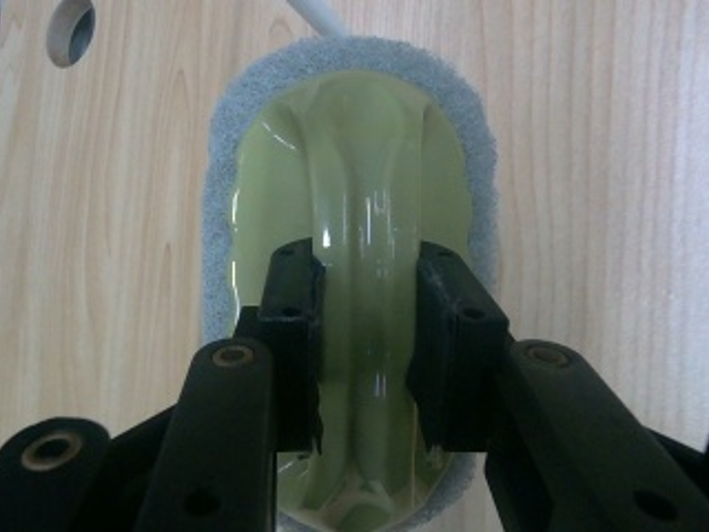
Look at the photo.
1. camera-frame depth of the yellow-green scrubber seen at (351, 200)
97 mm.
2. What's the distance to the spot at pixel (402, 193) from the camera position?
99 mm.
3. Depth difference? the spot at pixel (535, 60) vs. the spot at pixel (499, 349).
114 mm.
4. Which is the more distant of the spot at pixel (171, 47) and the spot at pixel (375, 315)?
The spot at pixel (171, 47).
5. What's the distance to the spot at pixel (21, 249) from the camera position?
313 mm.
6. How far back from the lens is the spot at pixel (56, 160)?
305 mm.
